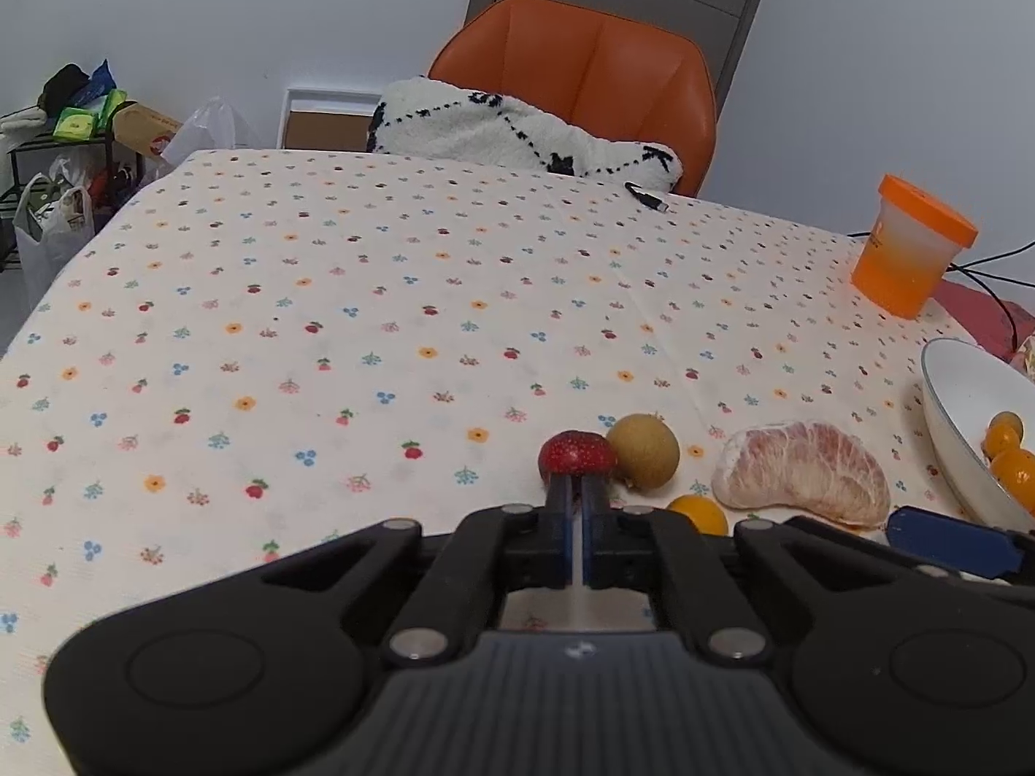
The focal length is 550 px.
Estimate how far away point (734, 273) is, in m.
0.377
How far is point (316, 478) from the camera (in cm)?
15.6
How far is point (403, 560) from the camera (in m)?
0.086
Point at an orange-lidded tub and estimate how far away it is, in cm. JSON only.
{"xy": [918, 235], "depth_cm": 37.7}
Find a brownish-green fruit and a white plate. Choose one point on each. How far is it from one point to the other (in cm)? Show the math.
Brownish-green fruit: at (647, 446), depth ≈ 18.0 cm
White plate: at (971, 383), depth ≈ 30.5 cm
Gap in the image plane ≈ 24.8 cm
Depth gap = 30.5 - 18.0 = 12.5 cm
Distance = √(gap in the image plane² + depth gap²) = √(24.8² + 12.5²) = 27.8 cm
